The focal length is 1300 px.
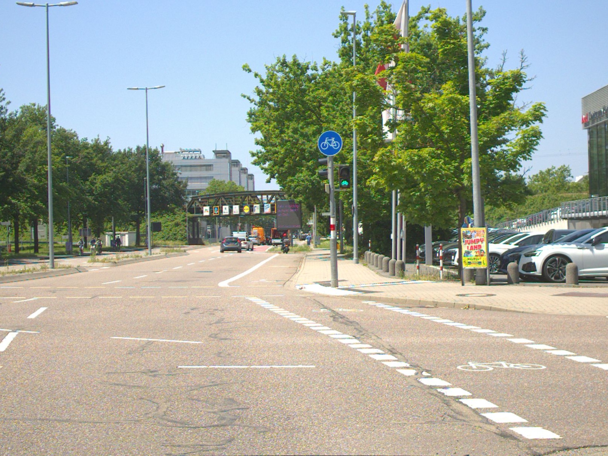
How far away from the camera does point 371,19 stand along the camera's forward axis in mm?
64220

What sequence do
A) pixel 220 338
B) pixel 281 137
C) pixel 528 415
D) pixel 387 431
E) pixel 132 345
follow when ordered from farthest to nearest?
pixel 281 137, pixel 220 338, pixel 132 345, pixel 528 415, pixel 387 431

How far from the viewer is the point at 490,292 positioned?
2590 cm

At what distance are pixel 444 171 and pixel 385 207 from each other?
24133mm

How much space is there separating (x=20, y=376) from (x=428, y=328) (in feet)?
22.9

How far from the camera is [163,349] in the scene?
49.7 ft

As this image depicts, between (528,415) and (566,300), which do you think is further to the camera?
(566,300)

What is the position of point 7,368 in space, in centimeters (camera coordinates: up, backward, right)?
(-142, -1337, -304)

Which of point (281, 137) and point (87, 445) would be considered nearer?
point (87, 445)

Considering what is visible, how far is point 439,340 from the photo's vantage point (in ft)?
52.4

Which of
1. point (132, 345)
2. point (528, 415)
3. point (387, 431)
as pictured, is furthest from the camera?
point (132, 345)

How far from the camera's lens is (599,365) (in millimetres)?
13322

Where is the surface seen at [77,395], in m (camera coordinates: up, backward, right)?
(-1.43, -11.25, -1.96)

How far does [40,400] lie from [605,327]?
9.74m

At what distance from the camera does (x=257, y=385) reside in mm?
12008

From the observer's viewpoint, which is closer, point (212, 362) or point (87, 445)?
point (87, 445)

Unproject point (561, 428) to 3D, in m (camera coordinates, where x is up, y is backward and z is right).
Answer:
(-1.44, -9.42, 1.86)

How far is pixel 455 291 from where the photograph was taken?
26.0 meters

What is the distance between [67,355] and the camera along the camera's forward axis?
14.6 m

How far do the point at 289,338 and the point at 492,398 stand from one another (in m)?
5.93

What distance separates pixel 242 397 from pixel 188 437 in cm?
200

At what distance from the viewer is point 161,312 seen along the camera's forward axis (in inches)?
869

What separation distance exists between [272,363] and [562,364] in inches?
119
